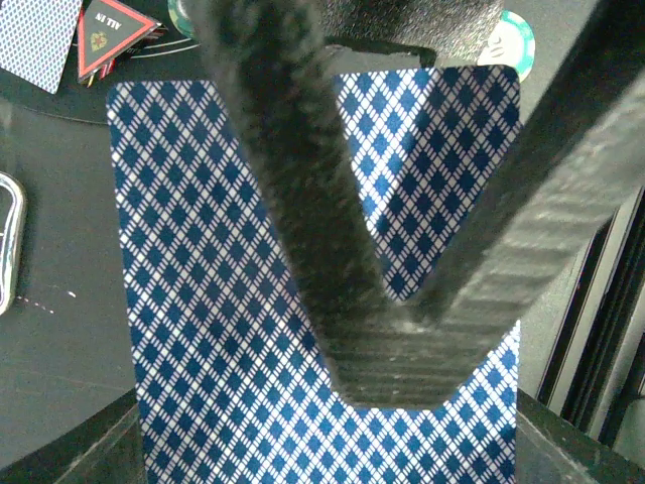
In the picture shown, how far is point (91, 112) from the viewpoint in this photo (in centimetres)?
27.0

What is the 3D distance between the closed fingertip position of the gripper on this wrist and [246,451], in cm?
3.1

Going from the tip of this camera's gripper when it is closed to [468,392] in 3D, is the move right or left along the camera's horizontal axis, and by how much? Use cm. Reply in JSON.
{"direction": "right", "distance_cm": 2.5}

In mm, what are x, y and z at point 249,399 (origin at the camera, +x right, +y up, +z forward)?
(-12, -26, 67)

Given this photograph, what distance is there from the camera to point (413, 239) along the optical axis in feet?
0.211

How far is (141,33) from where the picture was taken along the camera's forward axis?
0.253m

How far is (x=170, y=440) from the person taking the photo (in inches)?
2.64

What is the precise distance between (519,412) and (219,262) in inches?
2.32

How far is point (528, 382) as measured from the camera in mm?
240

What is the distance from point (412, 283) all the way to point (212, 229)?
0.112 ft

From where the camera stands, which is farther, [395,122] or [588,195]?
[395,122]

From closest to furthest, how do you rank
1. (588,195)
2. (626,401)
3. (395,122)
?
(588,195)
(395,122)
(626,401)

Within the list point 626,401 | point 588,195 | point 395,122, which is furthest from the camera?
point 626,401

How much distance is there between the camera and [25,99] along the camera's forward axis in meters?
0.276

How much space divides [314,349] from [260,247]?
0.019 meters

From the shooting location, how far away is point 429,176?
0.063 metres

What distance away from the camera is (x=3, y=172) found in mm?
267

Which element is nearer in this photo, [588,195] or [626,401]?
[588,195]

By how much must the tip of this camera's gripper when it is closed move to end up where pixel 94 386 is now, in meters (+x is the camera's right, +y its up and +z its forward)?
(-0.162, -0.067, 0.181)

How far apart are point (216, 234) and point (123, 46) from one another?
256 millimetres

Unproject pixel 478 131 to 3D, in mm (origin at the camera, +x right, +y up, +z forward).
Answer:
(25, 18, 62)

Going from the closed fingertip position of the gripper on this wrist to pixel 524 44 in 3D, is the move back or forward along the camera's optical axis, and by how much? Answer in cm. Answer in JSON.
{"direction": "forward", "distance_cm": 11.1}

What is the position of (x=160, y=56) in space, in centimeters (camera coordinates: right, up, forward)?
(-10.9, 12.6, 26.2)

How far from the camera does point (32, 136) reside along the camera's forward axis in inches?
10.91

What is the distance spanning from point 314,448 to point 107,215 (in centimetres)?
25.8

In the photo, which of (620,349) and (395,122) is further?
(620,349)
